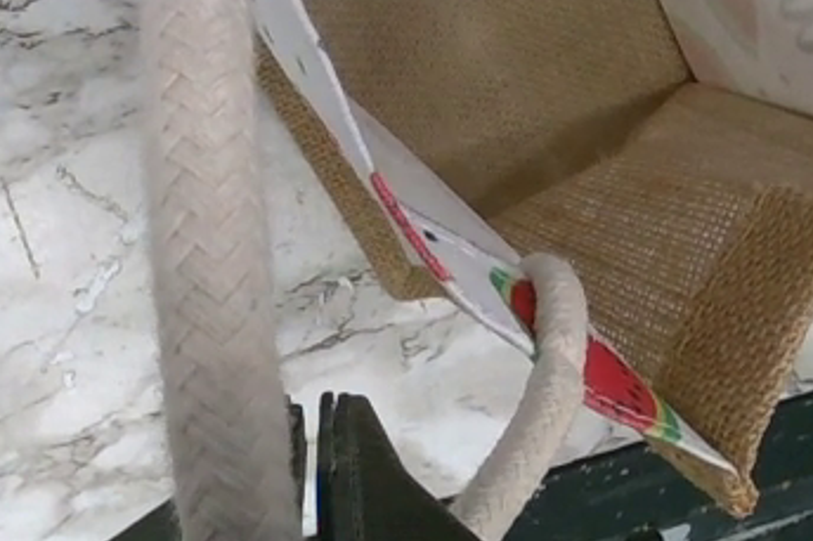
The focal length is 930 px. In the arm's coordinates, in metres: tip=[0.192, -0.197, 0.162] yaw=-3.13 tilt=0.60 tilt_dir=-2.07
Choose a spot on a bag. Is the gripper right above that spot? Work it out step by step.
Bag: at (530, 114)
Spot straight below the gripper: (173, 194)
Gap right in the image ≈ 0.117 m
Gap up in the image ≈ 0.019 m
Image right, in the arm's axes = (cos(yaw), sin(yaw)) = (cos(-3.13), sin(-3.13)) = (-1.000, -0.012)
Image up, in the arm's axes = (-sin(yaw), cos(yaw)) = (0.012, -1.000)
Move = gap right × image right + gap up × image up = 0.117 × (-1.000, -0.012) + 0.019 × (0.012, -1.000) = (-0.117, -0.020) m
Target = tip + move = (0.192, -0.197) + (-0.117, -0.020) = (0.075, -0.217) m
Distance to move = √((-0.117)² + (-0.020)²) = 0.119 m
Lined up (within 0.02 m)? 0.119 ≥ 0.02, so no
